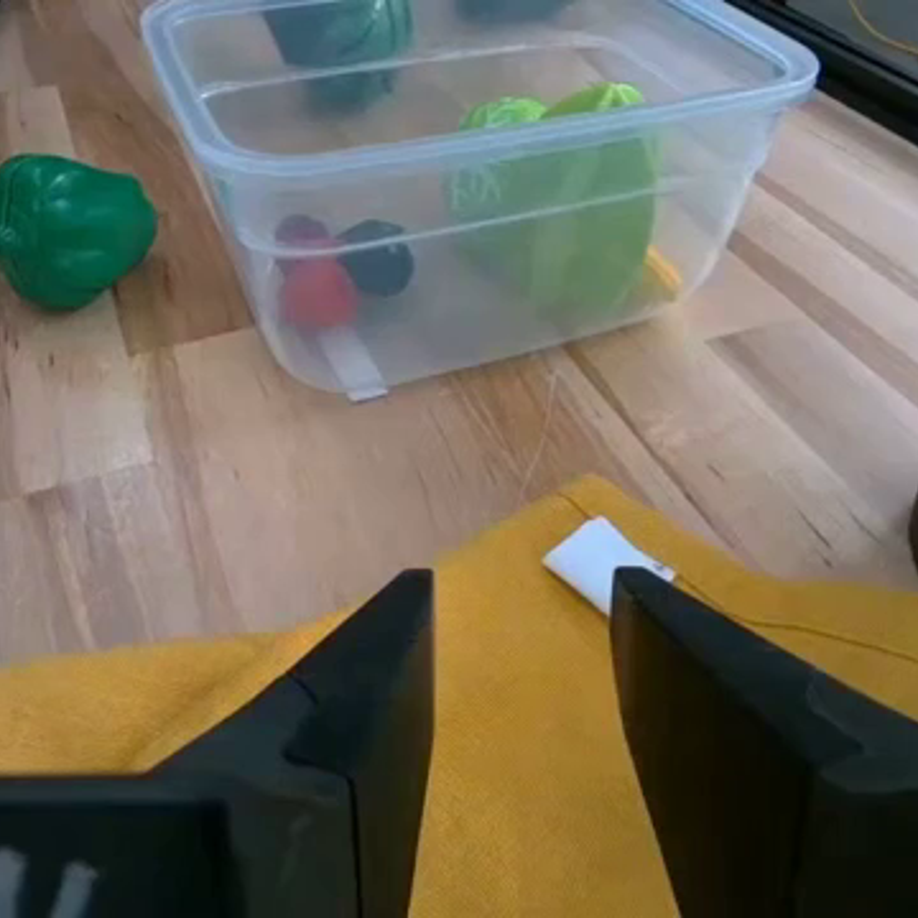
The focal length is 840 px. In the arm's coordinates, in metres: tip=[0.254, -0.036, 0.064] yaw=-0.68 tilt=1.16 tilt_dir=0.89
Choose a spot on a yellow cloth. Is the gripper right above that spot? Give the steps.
Yellow cloth: pixel (536, 837)
Spot straight below the gripper: (500, 836)
Gap right in the image ≈ 0.007 m
Gap up in the image ≈ 0.001 m
Image right, in the arm's axes = (cos(yaw), sin(yaw)) = (cos(-0.68), sin(-0.68)) = (0.778, -0.629)
Image up, in the arm's axes = (-sin(yaw), cos(yaw)) = (0.629, 0.778)
Move = gap right × image right + gap up × image up = 0.007 × (0.778, -0.629) + 0.001 × (0.629, 0.778) = (0.006, -0.004) m
Goal = tip + move = (0.254, -0.036) + (0.006, -0.004) = (0.260, -0.040) m
Distance to move = √(0.006² + (-0.004)²) = 0.007 m
Lined up (within 0.02 m)? 0.007 < 0.02, so yes
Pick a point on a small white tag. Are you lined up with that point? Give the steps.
Small white tag: pixel (595, 552)
Spot straight below the gripper: (500, 836)
Gap right in the image ≈ 0.023 m
Gap up in the image ≈ 0.060 m
Image right, in the arm's axes = (cos(yaw), sin(yaw)) = (cos(-0.68), sin(-0.68)) = (0.778, -0.629)
Image up, in the arm's axes = (-sin(yaw), cos(yaw)) = (0.629, 0.778)
Move = gap right × image right + gap up × image up = 0.023 × (0.778, -0.629) + 0.060 × (0.629, 0.778) = (0.056, 0.032) m
Goal = tip + move = (0.254, -0.036) + (0.056, 0.032) = (0.310, -0.004) m
Distance to move = √(0.056² + 0.032²) = 0.064 m
Lined up (within 0.02 m)? 0.064 ≥ 0.02, so no
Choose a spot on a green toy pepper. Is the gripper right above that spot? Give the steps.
Green toy pepper: pixel (67, 212)
Spot straight below the gripper: (500, 836)
Gap right in the image ≈ -0.128 m
Gap up in the image ≈ 0.172 m
Image right, in the arm's axes = (cos(yaw), sin(yaw)) = (cos(-0.68), sin(-0.68)) = (0.778, -0.629)
Image up, in the arm's axes = (-sin(yaw), cos(yaw)) = (0.629, 0.778)
Move = gap right × image right + gap up × image up = -0.128 × (0.778, -0.629) + 0.172 × (0.629, 0.778) = (0.009, 0.214) m
Goal = tip + move = (0.254, -0.036) + (0.009, 0.214) = (0.263, 0.178) m
Distance to move = √(0.009² + 0.214²) = 0.214 m
Lined up (within 0.02 m)? 0.214 ≥ 0.02, so no
